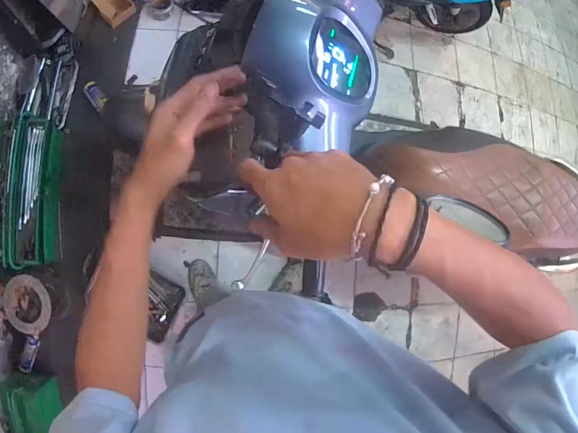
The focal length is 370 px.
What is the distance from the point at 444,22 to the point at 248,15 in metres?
1.352

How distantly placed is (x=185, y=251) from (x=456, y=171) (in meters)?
1.069

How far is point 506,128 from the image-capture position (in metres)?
1.829

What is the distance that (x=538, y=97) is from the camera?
1.931 m

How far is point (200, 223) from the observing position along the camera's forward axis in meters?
1.416

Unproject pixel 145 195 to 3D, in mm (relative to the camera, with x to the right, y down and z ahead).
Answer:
(-145, -20, 351)

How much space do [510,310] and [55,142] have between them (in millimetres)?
1498

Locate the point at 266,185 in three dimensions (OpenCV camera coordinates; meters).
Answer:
(-0.019, -0.025, 0.302)

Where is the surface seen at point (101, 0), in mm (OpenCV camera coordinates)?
(-906, -1014, 1350)

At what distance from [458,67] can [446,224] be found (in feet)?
6.313

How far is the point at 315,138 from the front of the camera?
53.0 cm

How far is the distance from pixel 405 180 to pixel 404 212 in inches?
25.15

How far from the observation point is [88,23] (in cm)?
138.1

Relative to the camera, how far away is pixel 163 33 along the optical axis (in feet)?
4.817

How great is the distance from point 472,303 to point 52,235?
1.444 m

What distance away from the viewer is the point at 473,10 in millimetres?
1420

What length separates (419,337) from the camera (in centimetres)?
166.8

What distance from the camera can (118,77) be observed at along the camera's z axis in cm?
144.7
